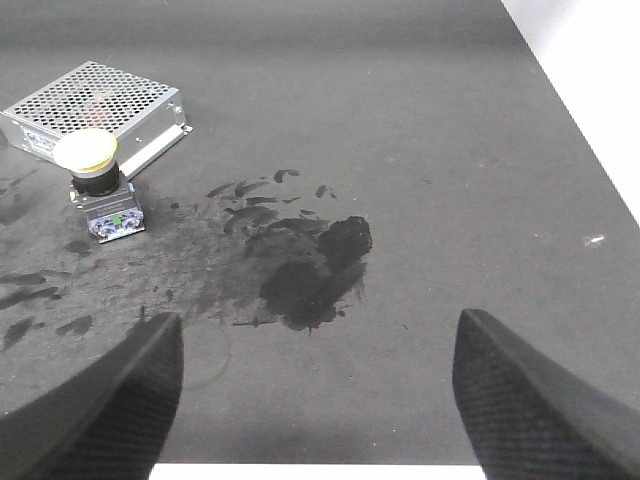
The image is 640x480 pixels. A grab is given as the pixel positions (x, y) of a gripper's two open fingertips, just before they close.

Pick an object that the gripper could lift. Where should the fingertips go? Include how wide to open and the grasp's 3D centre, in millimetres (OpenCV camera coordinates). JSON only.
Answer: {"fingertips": [[38, 195], [157, 170]], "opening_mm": 77, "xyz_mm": [-150, -29, 340]}

